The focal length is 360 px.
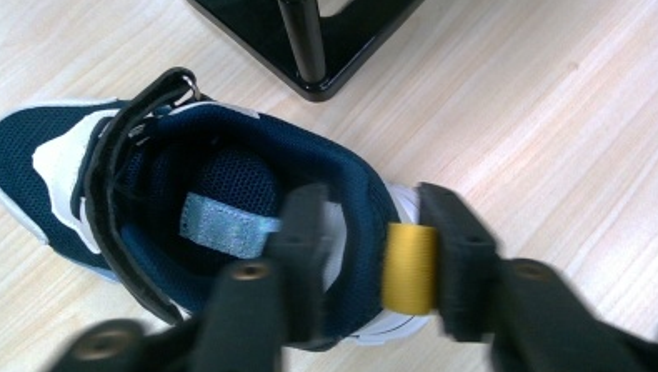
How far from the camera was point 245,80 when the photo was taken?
21.7 cm

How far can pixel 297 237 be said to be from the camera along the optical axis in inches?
3.17

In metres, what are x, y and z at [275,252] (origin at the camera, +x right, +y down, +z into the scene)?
(-0.012, 0.014, 0.079)

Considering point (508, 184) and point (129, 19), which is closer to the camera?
point (508, 184)

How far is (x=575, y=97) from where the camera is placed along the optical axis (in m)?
0.203

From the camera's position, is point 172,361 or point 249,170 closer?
point 172,361

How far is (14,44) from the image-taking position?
0.760ft

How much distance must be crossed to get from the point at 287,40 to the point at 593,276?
0.678 feet

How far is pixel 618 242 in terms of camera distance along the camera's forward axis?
184mm

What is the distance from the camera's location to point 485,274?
0.255ft

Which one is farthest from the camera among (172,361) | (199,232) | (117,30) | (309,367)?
(117,30)

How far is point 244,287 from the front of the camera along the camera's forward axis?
69 mm

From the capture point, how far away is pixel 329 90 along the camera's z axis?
20.4 cm

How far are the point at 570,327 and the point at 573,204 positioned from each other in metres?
0.161

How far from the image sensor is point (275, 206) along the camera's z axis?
0.156m

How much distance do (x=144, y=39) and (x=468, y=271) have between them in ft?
0.772

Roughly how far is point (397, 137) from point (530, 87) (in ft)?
0.272

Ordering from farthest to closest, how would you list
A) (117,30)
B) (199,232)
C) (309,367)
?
(117,30) > (309,367) > (199,232)

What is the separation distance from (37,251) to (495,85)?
275 millimetres

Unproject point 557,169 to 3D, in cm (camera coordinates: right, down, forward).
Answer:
(12.5, -0.9, 19.5)

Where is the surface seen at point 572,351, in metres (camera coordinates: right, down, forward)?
(0.037, 0.025, 0.053)

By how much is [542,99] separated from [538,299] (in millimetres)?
177
